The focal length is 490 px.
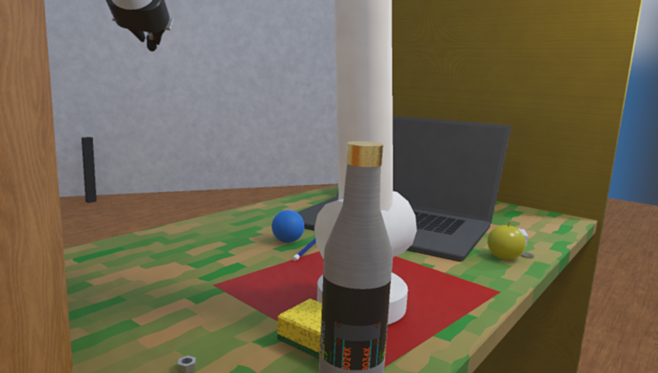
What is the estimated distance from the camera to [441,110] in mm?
1276

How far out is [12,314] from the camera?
24.6 centimetres

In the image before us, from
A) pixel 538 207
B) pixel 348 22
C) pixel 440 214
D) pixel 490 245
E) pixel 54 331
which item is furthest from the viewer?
pixel 538 207

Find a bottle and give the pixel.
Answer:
[357, 271]

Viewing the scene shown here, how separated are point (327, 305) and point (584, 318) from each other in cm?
95.2

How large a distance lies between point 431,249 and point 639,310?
6.352ft

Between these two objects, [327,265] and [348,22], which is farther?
[348,22]

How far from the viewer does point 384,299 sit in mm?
414

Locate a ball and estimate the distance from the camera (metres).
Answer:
[288,226], 0.817 metres

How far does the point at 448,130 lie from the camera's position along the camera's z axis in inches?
43.03

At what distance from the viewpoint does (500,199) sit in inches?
47.80

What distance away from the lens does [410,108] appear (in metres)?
1.33

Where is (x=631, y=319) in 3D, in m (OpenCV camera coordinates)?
(1.320, 0.581, 2.126)

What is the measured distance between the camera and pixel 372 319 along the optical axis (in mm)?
410

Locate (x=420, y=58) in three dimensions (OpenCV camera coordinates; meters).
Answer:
(0.244, -0.338, 1.290)

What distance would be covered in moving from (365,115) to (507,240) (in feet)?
1.26

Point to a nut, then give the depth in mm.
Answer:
(186, 364), 467 mm

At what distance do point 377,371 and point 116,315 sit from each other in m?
0.33

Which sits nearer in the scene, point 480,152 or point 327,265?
point 327,265

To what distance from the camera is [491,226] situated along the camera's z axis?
100.1 cm
